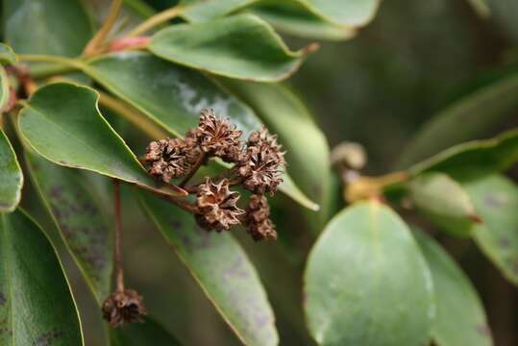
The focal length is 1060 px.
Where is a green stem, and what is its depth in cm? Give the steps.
Position in the image: (156, 20)
Edge pixels: (127, 36), (183, 7)
Size in the image = sqrt((183 - 127)^2 + (36 - 7)^2) = 63 px
True size: about 1.9 cm
Distance = focal length * true size / size in the image = 1060 * 1.9 / 63 = 32.0 cm
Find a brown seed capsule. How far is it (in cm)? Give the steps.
Position in the image: (261, 162)
Edge pixels: (259, 193), (263, 127)
Size in the image = sqrt((263 - 259)^2 + (193 - 127)^2) = 66 px
True size: about 1.7 cm
Distance = focal length * true size / size in the image = 1060 * 1.7 / 66 = 27.3 cm
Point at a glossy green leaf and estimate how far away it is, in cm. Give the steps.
Position in the image: (175, 98)
Edge pixels: (98, 58), (317, 206)
Size in the image = sqrt((317 - 98)^2 + (206 - 58)^2) = 264 px
True size: about 7.5 cm
Distance = focal length * true size / size in the image = 1060 * 7.5 / 264 = 30.1 cm
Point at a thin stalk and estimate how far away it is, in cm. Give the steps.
Position in the image: (118, 238)
Edge pixels: (115, 179), (120, 291)
Size in the image = sqrt((120 - 115)^2 + (291 - 179)^2) = 112 px
True size: about 3.0 cm
Distance = focal length * true size / size in the image = 1060 * 3.0 / 112 = 28.4 cm
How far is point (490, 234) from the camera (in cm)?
36.8
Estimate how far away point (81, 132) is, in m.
0.266
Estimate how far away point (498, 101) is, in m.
0.394
